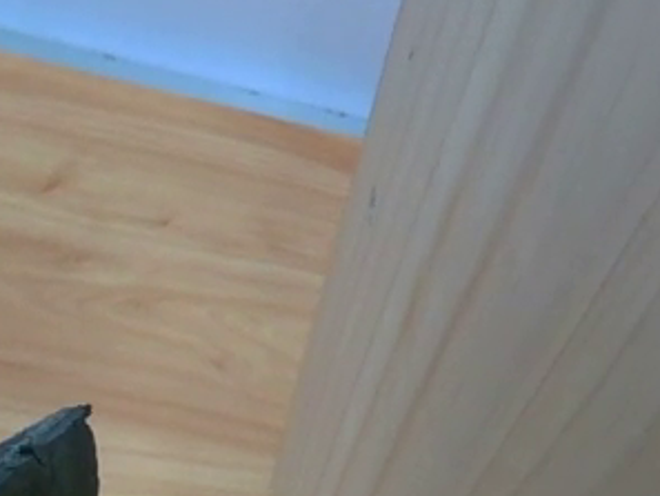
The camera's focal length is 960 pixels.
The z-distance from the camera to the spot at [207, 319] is 459 millimetres.
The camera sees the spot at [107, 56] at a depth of 578 millimetres.
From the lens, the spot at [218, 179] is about 518 millimetres away.
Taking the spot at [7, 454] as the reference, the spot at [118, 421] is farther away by 293 millimetres.
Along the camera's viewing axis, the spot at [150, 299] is 461 millimetres out.
